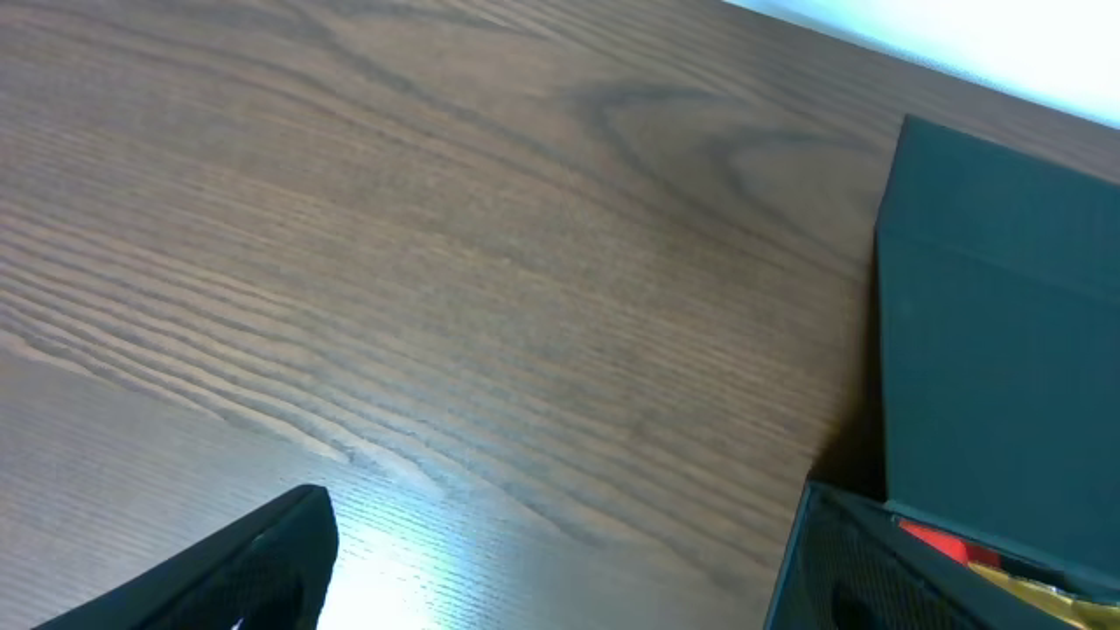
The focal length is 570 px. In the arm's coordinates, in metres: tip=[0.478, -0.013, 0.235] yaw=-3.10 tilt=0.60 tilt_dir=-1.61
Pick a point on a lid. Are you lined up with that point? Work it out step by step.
Lid: pixel (998, 230)
Where the gripper would land if lowered vertically: (540, 431)
Error right in the picture ≈ 0.290 m
Error up in the picture ≈ 0.127 m
Picture right, in the arm's axes = (cos(yaw), sin(yaw)) = (cos(-3.10), sin(-3.10)) = (-0.999, -0.042)
Picture up, in the arm's axes = (-sin(yaw), cos(yaw)) = (0.042, -0.999)
Move = error right × picture right + error up × picture up = 0.290 × (-0.999, -0.042) + 0.127 × (0.042, -0.999) = (-0.284, -0.139) m
Goal = tip + move = (0.478, -0.013) + (-0.284, -0.139) = (0.194, -0.152) m
Distance to move = √((-0.284)² + (-0.139)²) = 0.316 m
Lined up (within 0.02 m)? 0.316 ≥ 0.02, so no
